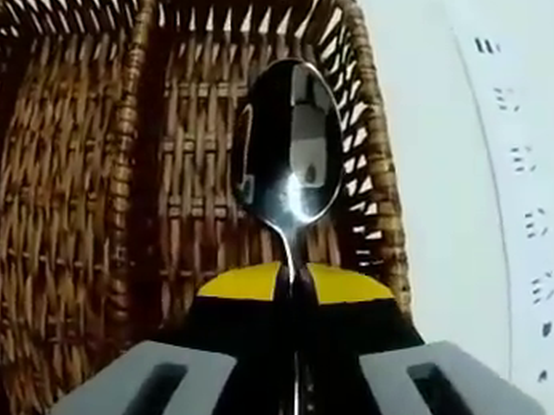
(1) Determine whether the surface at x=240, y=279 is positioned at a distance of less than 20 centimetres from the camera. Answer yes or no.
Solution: Yes.
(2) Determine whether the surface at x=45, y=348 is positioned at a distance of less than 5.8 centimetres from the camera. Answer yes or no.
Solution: No.
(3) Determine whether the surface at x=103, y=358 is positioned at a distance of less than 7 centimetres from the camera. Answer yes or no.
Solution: No.
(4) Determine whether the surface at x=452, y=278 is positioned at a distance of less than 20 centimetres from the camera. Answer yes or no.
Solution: Yes.
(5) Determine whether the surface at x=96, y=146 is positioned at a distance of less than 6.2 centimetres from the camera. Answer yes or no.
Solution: No.
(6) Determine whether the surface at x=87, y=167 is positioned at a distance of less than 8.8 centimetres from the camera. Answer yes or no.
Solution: No.
